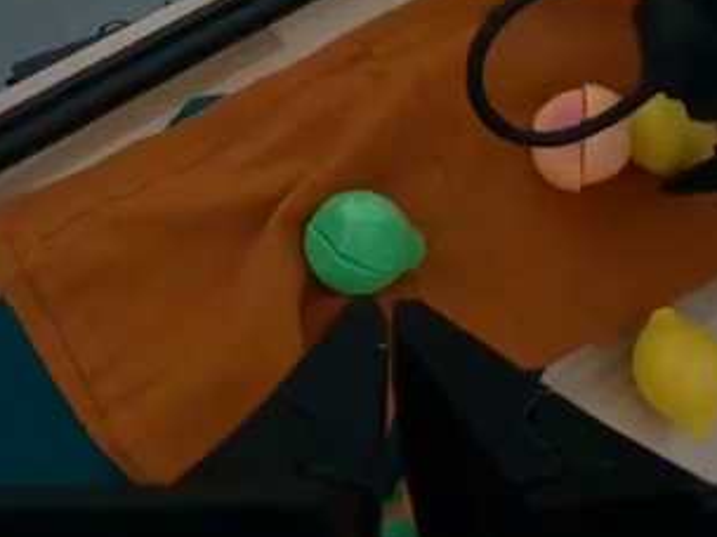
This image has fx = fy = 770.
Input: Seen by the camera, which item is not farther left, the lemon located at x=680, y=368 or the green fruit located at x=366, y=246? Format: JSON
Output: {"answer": "the lemon"}
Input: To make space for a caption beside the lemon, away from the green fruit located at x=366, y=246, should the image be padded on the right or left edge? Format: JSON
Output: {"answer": "right"}
